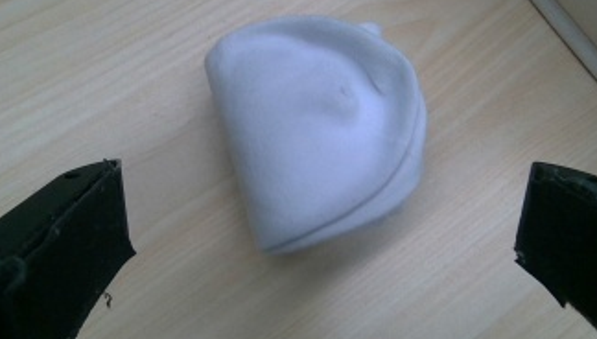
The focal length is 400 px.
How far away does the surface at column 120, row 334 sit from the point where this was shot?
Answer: The surface at column 120, row 334 appears at a camera distance of 0.172 m.
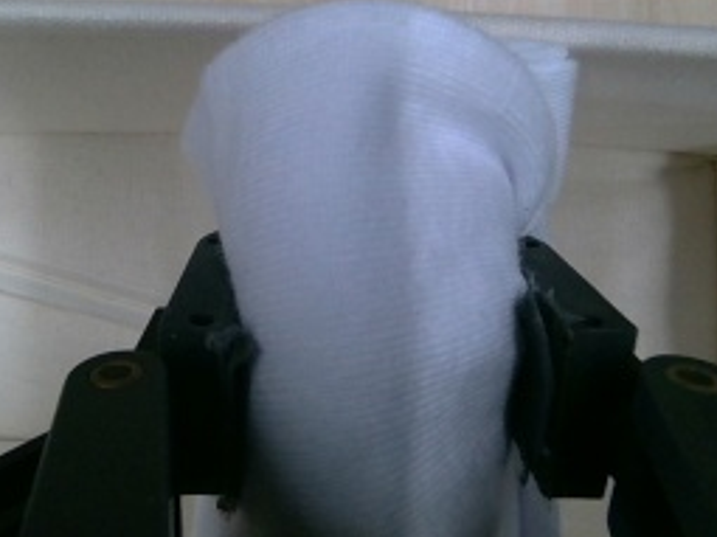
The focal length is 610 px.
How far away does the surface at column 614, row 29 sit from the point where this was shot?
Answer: The surface at column 614, row 29 appears at a camera distance of 0.095 m.
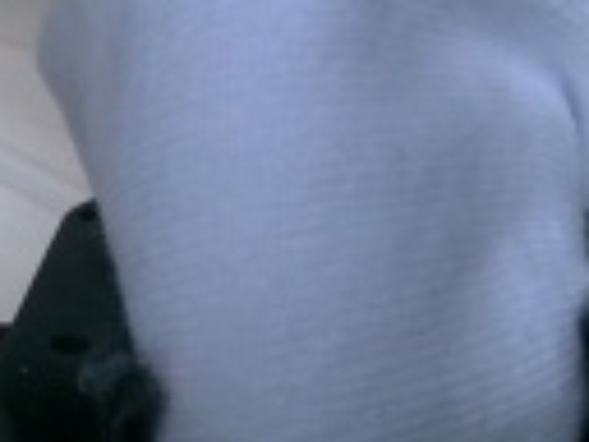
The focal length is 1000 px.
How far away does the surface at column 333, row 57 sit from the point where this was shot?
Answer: The surface at column 333, row 57 appears at a camera distance of 0.082 m.
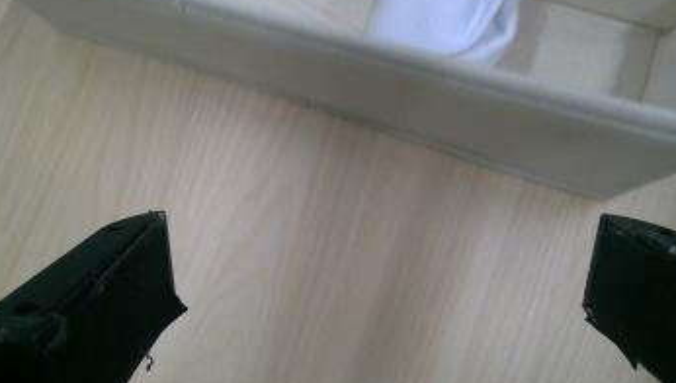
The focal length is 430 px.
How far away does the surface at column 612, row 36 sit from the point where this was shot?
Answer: The surface at column 612, row 36 appears at a camera distance of 0.241 m.
